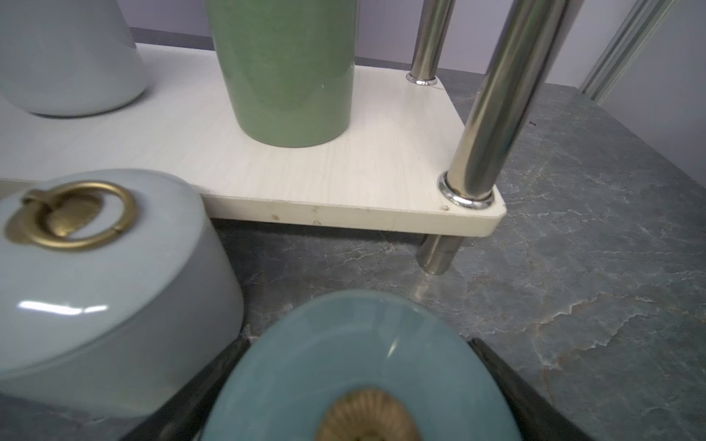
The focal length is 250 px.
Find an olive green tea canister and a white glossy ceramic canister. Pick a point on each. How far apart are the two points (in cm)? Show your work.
Olive green tea canister: pixel (285, 43), depth ≈ 11.5 cm
White glossy ceramic canister: pixel (121, 314), depth ≈ 7.0 cm
Gap in the image plane ≈ 10.7 cm
Depth gap = 11.5 - 7.0 = 4.5 cm
Distance = √(gap in the image plane² + depth gap²) = √(10.7² + 4.5²) = 11.6 cm
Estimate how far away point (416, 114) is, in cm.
20.0
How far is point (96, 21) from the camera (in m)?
0.140
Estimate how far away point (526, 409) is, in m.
0.062
